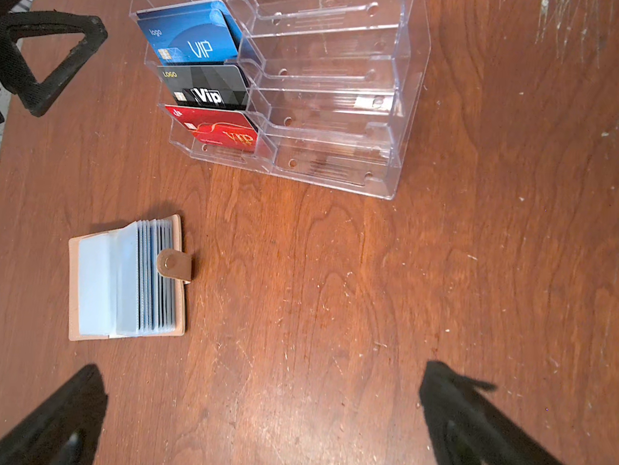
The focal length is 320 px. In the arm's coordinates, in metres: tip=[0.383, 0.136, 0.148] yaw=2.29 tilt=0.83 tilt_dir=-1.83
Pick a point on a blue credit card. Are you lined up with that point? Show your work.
Blue credit card: pixel (186, 31)
Where the gripper would land, going straight down: (376, 320)
Error right in the image: about -0.096 m
Error up in the image: about 0.179 m
Image right, in the arm's axes = (cos(yaw), sin(yaw)) = (cos(2.29), sin(2.29)) = (-0.659, 0.752)
Image up, in the arm's axes = (-sin(yaw), cos(yaw)) = (-0.752, -0.659)
Move = error right * image right + error up * image up = -0.096 * (-0.659, 0.752) + 0.179 * (-0.752, -0.659) = (-0.071, -0.190) m
New position = tip + move = (0.383, 0.136) + (-0.071, -0.190) = (0.312, -0.054) m
Distance to move = sqrt((-0.071)^2 + (-0.190)^2) = 0.203 m
Lined up (within 0.02 m)? 0.203 >= 0.02, so no
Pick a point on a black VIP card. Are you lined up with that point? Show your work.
Black VIP card: pixel (202, 85)
Where the gripper would land, going straight down: (376, 320)
Error right in the image: about -0.105 m
Error up in the image: about 0.157 m
Image right, in the arm's axes = (cos(yaw), sin(yaw)) = (cos(2.29), sin(2.29)) = (-0.659, 0.752)
Image up, in the arm's axes = (-sin(yaw), cos(yaw)) = (-0.752, -0.659)
Move = error right * image right + error up * image up = -0.105 * (-0.659, 0.752) + 0.157 * (-0.752, -0.659) = (-0.049, -0.182) m
New position = tip + move = (0.383, 0.136) + (-0.049, -0.182) = (0.334, -0.046) m
Distance to move = sqrt((-0.049)^2 + (-0.182)^2) = 0.188 m
Lined up (within 0.02 m)? 0.188 >= 0.02, so no
